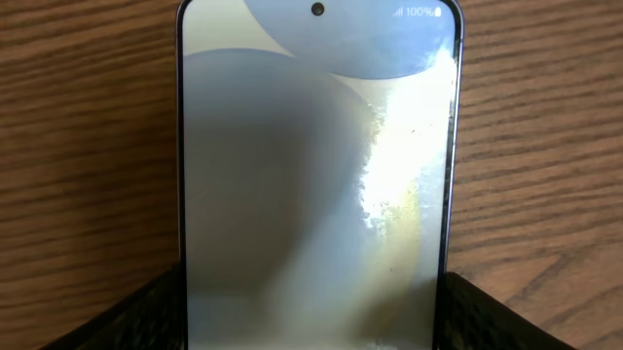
gripper advance to level with the phone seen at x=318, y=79: 1.2 cm
Image up/down needed from the gripper axis for the phone: up
